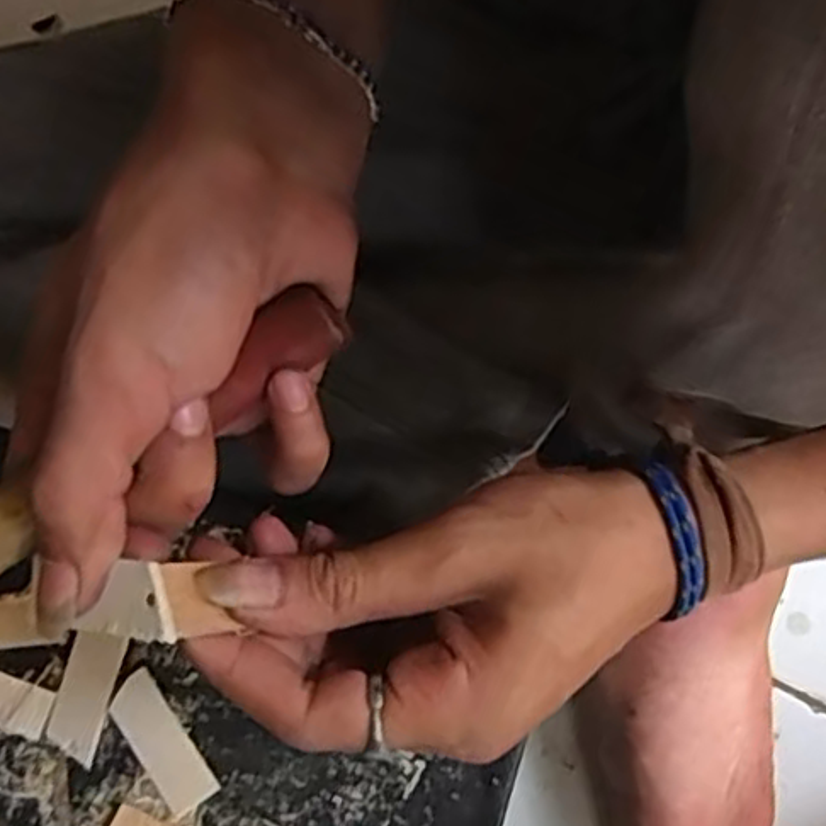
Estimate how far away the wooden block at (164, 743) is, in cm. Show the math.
Opposite edges: (123, 682), (200, 807)
Real span ≈ 5.5 cm
Apparent span = √((200 - 123)² + (807 - 682)²) = 147 px
Focal length ≈ 950 px
Depth = focal length · real span / apparent span = 950 · 5.5 / 147 = 35.5 cm
